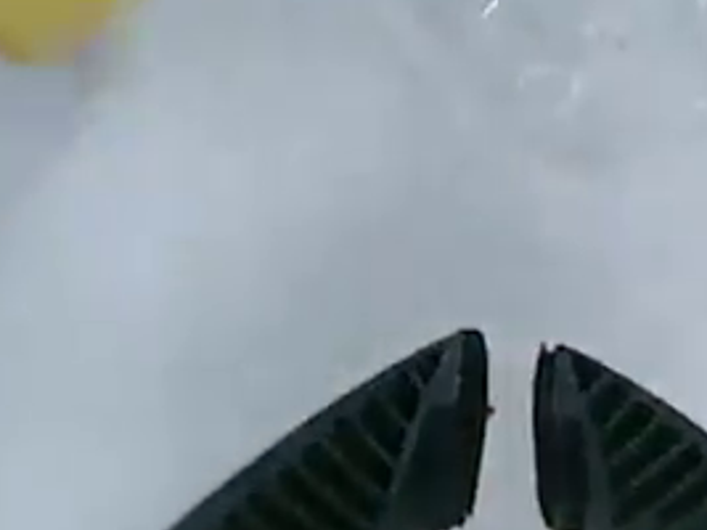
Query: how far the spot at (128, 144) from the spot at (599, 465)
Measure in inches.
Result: About 7.8 inches, straight-line.
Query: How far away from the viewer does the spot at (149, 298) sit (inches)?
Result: It's 10.6 inches away.
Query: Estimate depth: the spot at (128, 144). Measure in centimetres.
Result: Estimated at 29.1 centimetres.
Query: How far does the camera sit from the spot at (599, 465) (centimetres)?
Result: Maybe 11.4 centimetres.
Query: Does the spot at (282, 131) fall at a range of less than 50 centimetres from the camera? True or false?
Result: true
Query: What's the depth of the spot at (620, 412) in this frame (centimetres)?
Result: Somewhere near 12.3 centimetres.
